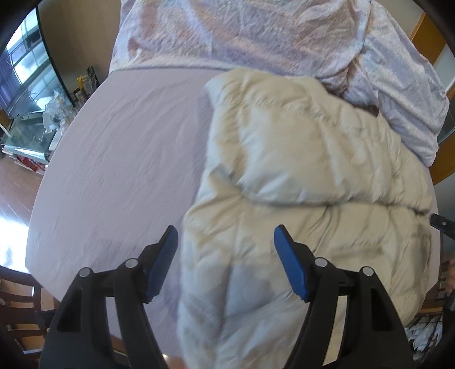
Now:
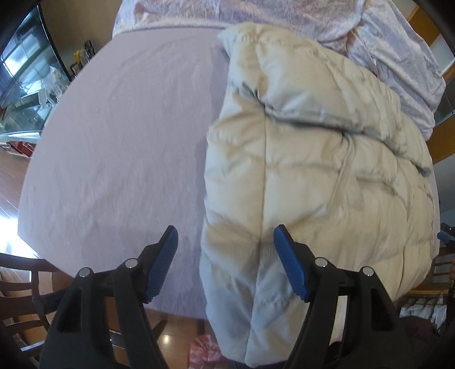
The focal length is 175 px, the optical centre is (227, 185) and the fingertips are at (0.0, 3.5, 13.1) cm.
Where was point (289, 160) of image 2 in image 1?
[258, 249]
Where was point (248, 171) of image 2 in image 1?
[215, 263]
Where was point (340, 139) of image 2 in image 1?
[321, 214]
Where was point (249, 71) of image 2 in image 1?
[226, 148]
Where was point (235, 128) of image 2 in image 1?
[208, 215]
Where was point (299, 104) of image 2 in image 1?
[276, 187]
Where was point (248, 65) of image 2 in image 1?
[226, 140]
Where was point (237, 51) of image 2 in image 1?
[217, 119]
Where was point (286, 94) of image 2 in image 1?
[263, 177]
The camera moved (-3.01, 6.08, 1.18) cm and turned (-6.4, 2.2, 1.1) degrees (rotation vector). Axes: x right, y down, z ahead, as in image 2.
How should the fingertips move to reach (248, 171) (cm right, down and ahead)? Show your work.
Match in image 1: (215, 263)
Lens distortion: small
With the camera's turn undone = (215, 263) rotated by (6.4, -2.2, -1.1) degrees = (210, 241)
Disparity in y = 241 − 171 = 70 px
Pixels from centre = 241 − 185 = 56 px
Depth = (focal length × move down − pixels from centre × move ahead) ÷ disparity = (175 × 6.08 − 56 × 1.18) ÷ 70 = (1064 − 66.08) ÷ 70 = 997.92 ÷ 70 = 14.3 cm
Right of the camera = (x − centre x) × depth ÷ focal length = (248 − 227) × 14.3 ÷ 175 = 1.7 cm
Down from the camera = (y − centre y) × depth ÷ focal length = (171 − 185) × 14.3 ÷ 175 = -1.1 cm
Offset = (right, down, depth) − fingertips = (1.7, -1.1, 14.3) − (0.0, 3.5, 13.1) = (1.7, -4.6, 1.2) cm
Between the fingers? no
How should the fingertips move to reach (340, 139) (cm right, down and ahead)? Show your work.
Match in image 1: (321, 214)
Lens distortion: too large to triangulate
Estimated depth ≈ 16.3 cm
Right of the camera ≈ 12.6 cm
Down from the camera ≈ -5.1 cm
Offset = (right, down, depth) − fingertips = (12.6, -5.1, 16.3) − (0.0, 3.5, 13.1) = (12.6, -8.6, 3.2) cm
Between the fingers? no
